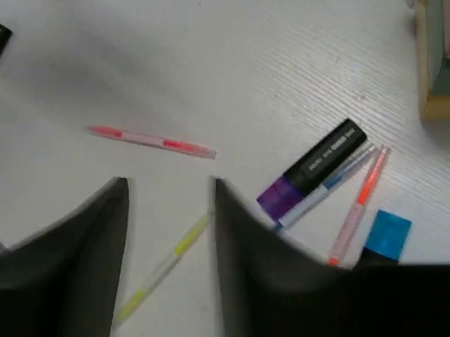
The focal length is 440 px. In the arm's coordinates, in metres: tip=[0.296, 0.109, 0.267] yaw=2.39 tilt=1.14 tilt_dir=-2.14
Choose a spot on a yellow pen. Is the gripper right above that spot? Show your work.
Yellow pen: at (193, 235)
Going straight down, the gripper lands at: (292, 218)
Error right in the image ≈ -0.091 m
Error up in the image ≈ -0.015 m
Image right, in the arm's axes = (cos(yaw), sin(yaw)) = (cos(2.39), sin(2.39)) = (-0.731, 0.683)
Image up, in the arm's axes = (-sin(yaw), cos(yaw)) = (-0.683, -0.731)
Move = error right · image right + error up · image up = -0.091 · (-0.731, 0.683) + (-0.015) · (-0.683, -0.731) = (0.077, -0.051) m
Goal = tip + move = (0.296, 0.109) + (0.077, -0.051) = (0.373, 0.058) m
Length of the move = √(0.077² + (-0.051)²) = 0.092 m
Lined up (within 0.02 m)? 0.092 ≥ 0.02, so no
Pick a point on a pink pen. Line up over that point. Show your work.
Pink pen: at (111, 132)
Going straight down, the gripper lands at: (292, 218)
Error right in the image ≈ -0.183 m
Error up in the image ≈ 0.090 m
Image right, in the arm's axes = (cos(yaw), sin(yaw)) = (cos(2.39), sin(2.39)) = (-0.731, 0.683)
Image up, in the arm's axes = (-sin(yaw), cos(yaw)) = (-0.683, -0.731)
Move = error right · image right + error up · image up = -0.183 · (-0.731, 0.683) + 0.090 · (-0.683, -0.731) = (0.072, -0.191) m
Goal = tip + move = (0.296, 0.109) + (0.072, -0.191) = (0.368, -0.082) m
Length of the move = √(0.072² + (-0.191)²) = 0.204 m
Lined up already (within 0.02 m)? 0.204 ≥ 0.02, so no
